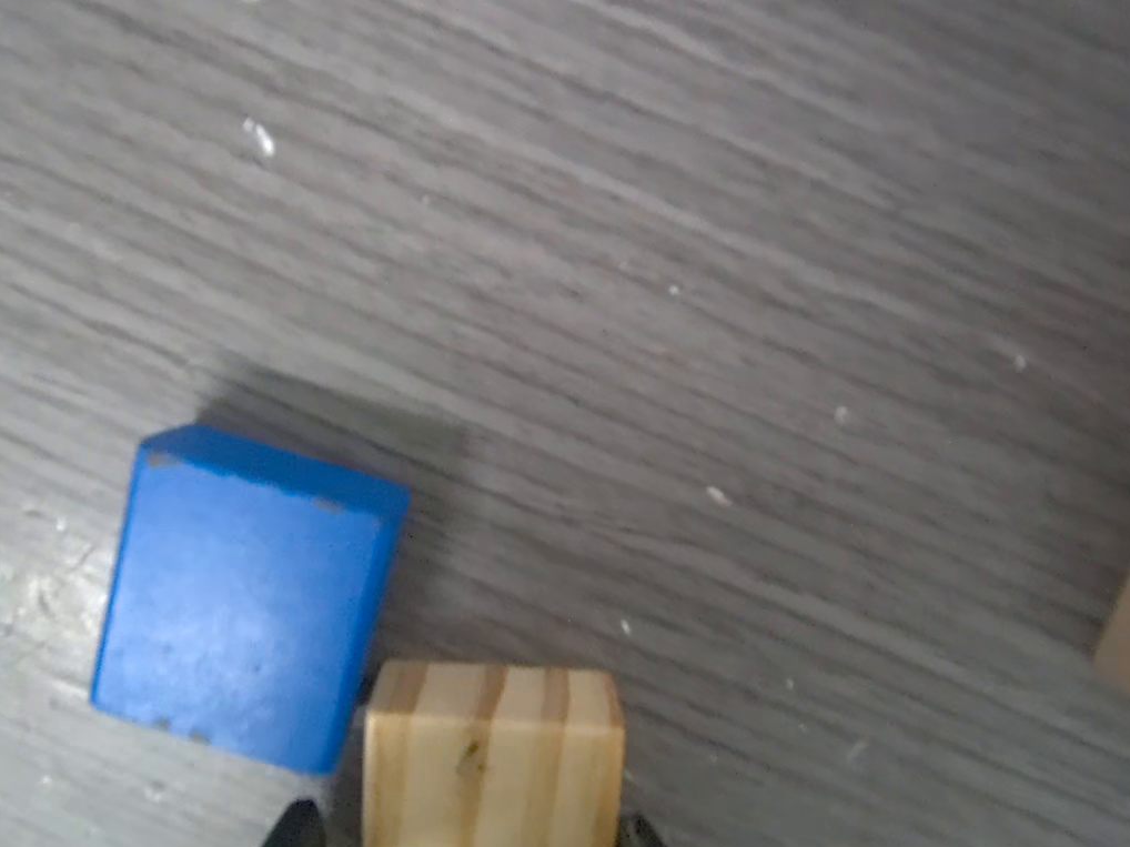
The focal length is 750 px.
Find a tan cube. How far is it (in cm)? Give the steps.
Pixel: (485, 814)
Edge pixels: (362, 814), (617, 824)
Size in pixels = sqrt((617 - 362)**2 + (824 - 814)**2) = 255 px
Actual size ~ 2.8 cm
Distance from the camera = focal length * actual size / size in pixels = 750 * 2.8 / 255 = 8.2 cm
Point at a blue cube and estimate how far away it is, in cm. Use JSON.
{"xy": [244, 593], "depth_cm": 8.0}
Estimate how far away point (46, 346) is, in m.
0.093
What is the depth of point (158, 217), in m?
0.090
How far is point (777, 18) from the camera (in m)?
0.083
